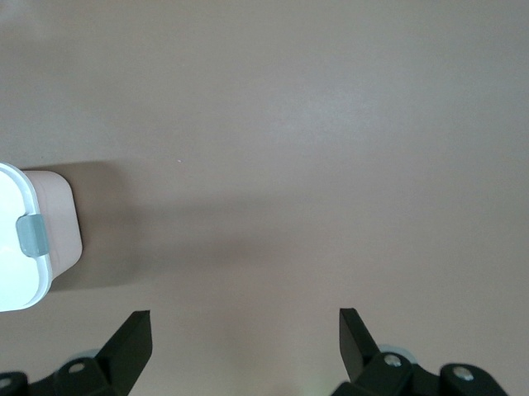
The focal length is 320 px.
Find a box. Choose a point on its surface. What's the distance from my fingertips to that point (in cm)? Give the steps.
Where the fingertips would meet: pixel (245, 315), depth ≈ 16.4 cm
Box: pixel (16, 248), depth ≈ 47.7 cm
Ahead = object depth - fingertip depth = 47.7 - 16.4 = 31.3 cm
Right of the fingertips ≈ -36.5 cm
Down from the fingertips ≈ 1.5 cm
Straight-line distance = √(ahead² + right² + down²) = √(31.3² + (-36.5)² + 1.5²) = 48.1 cm
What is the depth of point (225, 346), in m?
0.661
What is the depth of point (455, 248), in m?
0.612
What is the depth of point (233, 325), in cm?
65.4
